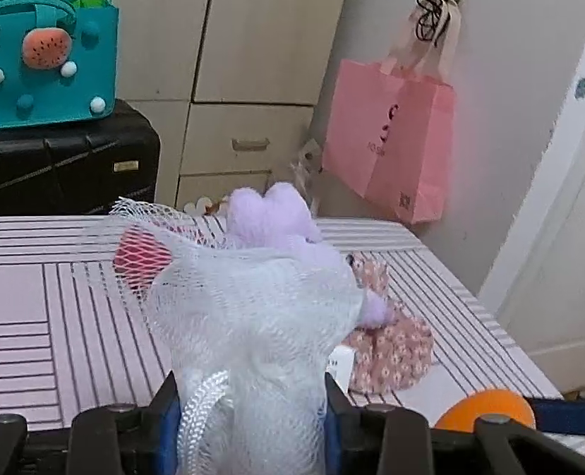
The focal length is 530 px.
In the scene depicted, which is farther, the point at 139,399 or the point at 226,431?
the point at 139,399

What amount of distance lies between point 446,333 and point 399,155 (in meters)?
0.636

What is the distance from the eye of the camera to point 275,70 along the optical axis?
121.0 centimetres

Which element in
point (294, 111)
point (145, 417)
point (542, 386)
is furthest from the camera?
point (294, 111)

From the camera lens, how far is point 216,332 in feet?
0.410

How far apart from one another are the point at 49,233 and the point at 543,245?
85.7 centimetres

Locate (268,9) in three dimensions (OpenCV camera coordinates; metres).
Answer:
(-0.046, -0.512, 1.107)

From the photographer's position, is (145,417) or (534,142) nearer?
(145,417)

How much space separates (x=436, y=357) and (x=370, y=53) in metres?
0.947

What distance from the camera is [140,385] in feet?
0.891

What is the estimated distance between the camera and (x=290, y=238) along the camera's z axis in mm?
311

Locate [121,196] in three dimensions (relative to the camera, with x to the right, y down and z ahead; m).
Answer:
(-0.308, -0.076, 0.915)

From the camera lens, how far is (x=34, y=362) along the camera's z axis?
26.0 cm

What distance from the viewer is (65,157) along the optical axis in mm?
812

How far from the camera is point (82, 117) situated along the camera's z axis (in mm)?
832

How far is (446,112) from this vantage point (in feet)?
2.956

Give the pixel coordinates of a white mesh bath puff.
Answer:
[254,349]

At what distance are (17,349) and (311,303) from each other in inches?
8.31
